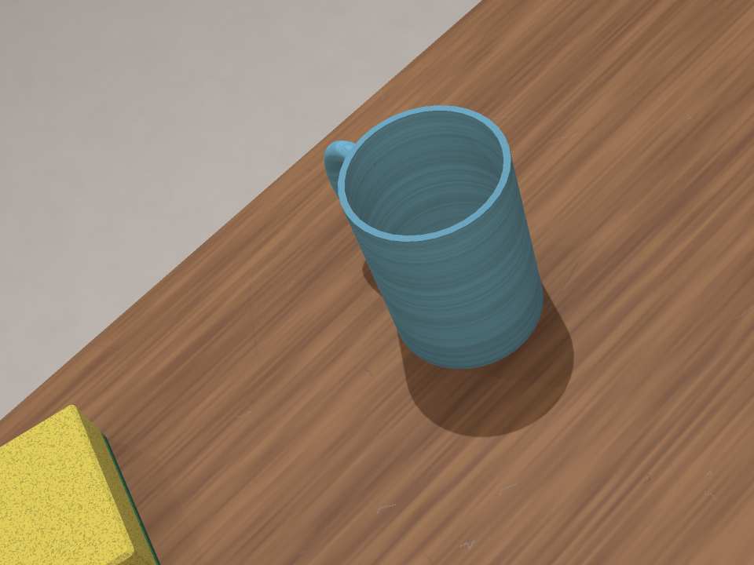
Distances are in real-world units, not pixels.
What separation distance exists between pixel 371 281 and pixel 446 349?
73mm

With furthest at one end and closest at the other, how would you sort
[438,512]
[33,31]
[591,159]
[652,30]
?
1. [33,31]
2. [652,30]
3. [591,159]
4. [438,512]

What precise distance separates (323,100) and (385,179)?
1370 millimetres

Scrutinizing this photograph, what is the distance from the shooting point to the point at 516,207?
447mm

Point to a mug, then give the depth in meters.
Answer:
(457, 269), 0.440 meters

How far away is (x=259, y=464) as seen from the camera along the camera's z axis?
19.70 inches

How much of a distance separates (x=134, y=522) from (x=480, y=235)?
0.669 ft

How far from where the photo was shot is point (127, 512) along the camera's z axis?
0.481 m

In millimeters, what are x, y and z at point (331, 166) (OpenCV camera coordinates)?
(-21, -54, 500)

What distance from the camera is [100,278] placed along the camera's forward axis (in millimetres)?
1720

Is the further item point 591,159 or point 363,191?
point 591,159

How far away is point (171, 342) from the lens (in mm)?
556

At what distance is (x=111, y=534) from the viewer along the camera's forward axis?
0.458 m

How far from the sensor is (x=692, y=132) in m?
0.548

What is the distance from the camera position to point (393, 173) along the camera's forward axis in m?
0.486

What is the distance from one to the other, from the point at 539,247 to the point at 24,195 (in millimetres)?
1528

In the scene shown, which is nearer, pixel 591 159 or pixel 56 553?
pixel 56 553

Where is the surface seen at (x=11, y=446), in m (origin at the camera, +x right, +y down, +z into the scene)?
(-0.170, 0.076, 0.499)
